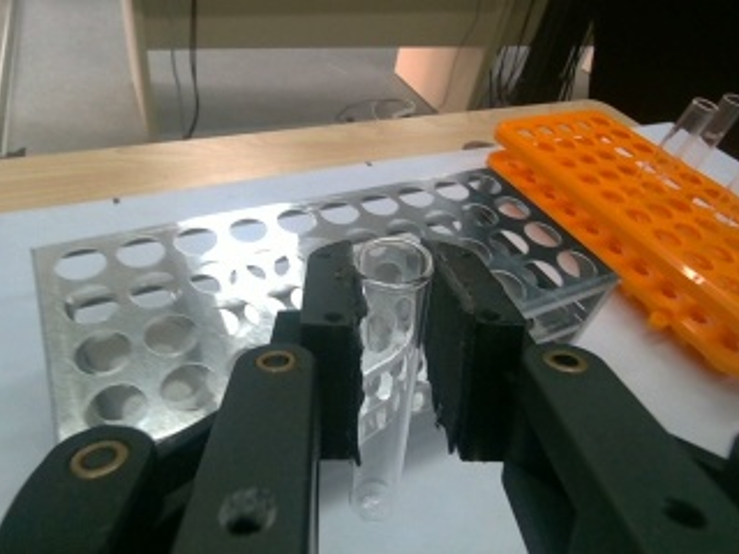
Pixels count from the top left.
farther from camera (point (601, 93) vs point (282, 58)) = Point (282, 58).
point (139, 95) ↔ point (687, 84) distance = 1.47 metres.
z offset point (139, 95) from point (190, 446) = 1.44 metres.
